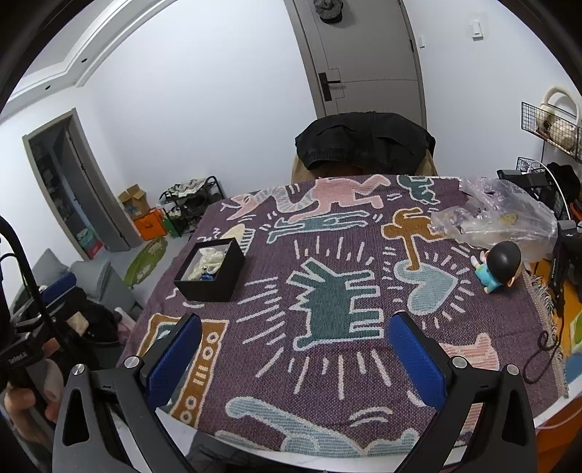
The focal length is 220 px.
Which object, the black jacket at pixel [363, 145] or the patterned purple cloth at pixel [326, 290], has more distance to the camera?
The black jacket
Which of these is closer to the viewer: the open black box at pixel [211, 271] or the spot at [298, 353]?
The spot at [298, 353]
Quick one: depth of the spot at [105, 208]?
2.02 m
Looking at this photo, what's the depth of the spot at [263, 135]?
1.65 m
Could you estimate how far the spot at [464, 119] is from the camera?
0.82 m
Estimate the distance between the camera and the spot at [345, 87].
1.30 m
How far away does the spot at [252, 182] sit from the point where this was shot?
1.96 m
